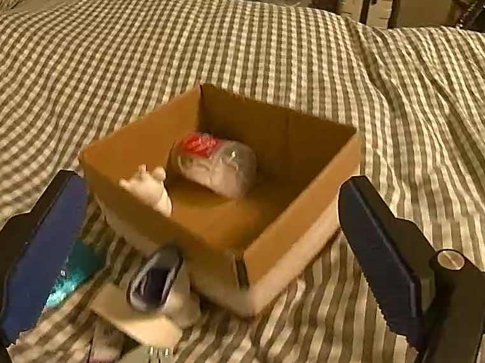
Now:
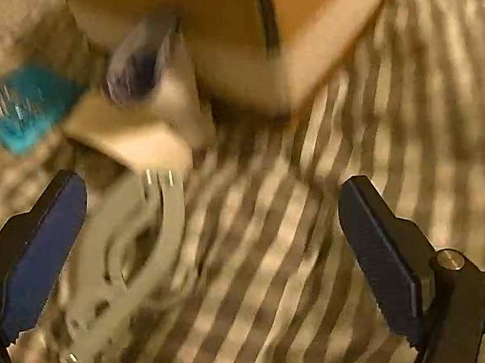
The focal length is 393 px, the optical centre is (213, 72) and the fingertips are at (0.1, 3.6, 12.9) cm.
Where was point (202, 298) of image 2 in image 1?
out of view
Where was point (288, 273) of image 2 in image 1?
out of view
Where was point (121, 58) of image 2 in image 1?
[137, 274]
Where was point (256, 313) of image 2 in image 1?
out of view
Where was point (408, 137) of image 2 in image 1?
[335, 340]
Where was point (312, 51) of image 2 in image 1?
[276, 278]
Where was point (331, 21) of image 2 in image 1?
[294, 256]
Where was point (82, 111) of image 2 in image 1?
[103, 296]
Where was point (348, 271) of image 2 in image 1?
out of view
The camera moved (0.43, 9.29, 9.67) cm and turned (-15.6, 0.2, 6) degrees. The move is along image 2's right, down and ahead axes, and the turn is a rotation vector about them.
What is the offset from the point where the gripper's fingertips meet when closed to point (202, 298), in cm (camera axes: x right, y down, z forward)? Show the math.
Match in image 1: out of view, so can't triangulate
Depth by eye ≈ 17.5 cm
Right of the camera ≈ -0.6 cm
Down from the camera ≈ 11.5 cm
From the fingertips = (right, down, depth) − fingertips = (-0.6, 11.5, 17.5) − (0.1, 3.6, 12.9) = (-0.7, 7.9, 4.6) cm
Between the fingers? no
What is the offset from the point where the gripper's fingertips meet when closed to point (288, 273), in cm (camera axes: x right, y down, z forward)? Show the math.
Match in image 1: out of view, so can't triangulate
Depth by eye ≈ 17.5 cm
Right of the camera ≈ 3.7 cm
Down from the camera ≈ 10.1 cm
From the fingertips = (right, down, depth) − fingertips = (3.7, 10.1, 17.5) − (0.1, 3.6, 12.9) = (3.6, 6.5, 4.6) cm
Between the fingers? no
